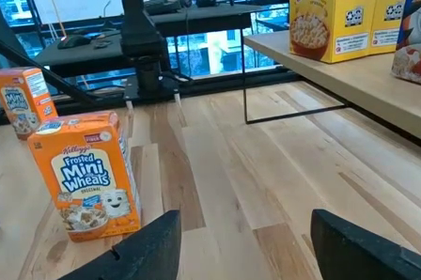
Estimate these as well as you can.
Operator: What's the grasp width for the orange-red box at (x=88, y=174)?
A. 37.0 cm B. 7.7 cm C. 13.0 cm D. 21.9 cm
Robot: B
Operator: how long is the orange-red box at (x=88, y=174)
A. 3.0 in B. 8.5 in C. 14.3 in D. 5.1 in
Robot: D
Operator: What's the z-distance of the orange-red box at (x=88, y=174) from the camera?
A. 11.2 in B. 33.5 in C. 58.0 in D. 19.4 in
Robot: A
